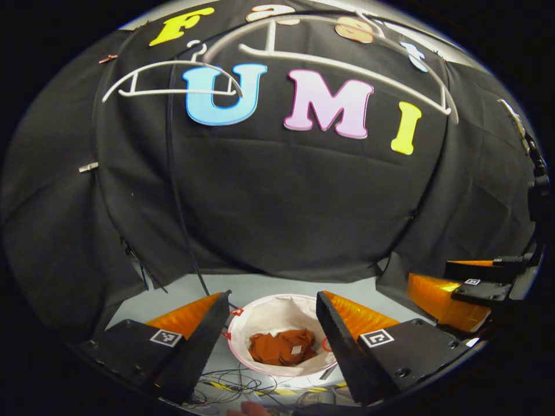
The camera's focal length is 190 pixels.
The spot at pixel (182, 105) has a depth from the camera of 54 cm.
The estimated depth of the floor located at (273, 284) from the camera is 102 cm.
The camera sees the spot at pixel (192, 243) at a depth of 87 cm.
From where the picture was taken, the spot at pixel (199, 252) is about 91 cm away.
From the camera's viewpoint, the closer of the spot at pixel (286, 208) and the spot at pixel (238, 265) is the spot at pixel (286, 208).
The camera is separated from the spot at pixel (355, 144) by 66 cm.
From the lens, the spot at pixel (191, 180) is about 69 cm away.
